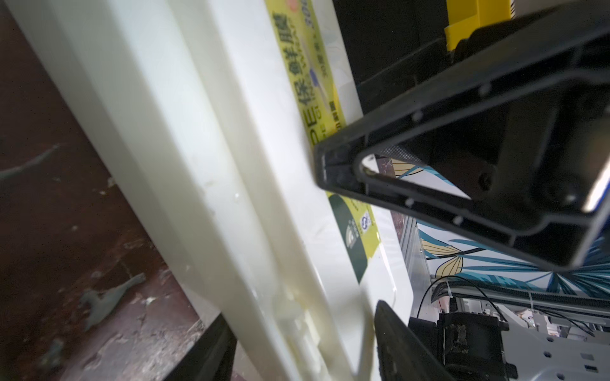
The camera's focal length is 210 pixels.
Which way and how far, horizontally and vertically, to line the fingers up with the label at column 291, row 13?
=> Left 0.2 inches / up 4.1 inches
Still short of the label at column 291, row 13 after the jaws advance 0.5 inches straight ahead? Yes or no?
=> Yes
